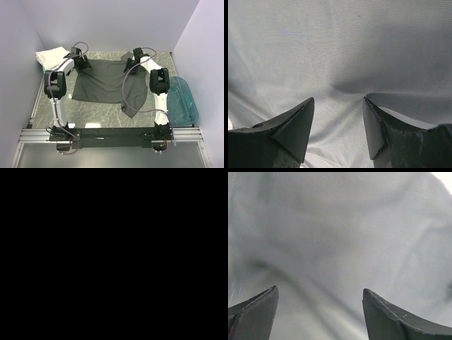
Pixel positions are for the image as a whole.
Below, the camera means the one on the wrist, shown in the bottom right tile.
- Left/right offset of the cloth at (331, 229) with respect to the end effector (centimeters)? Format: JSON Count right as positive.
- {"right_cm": 1.1}
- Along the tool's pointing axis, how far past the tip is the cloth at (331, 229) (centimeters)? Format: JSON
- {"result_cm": 6.9}
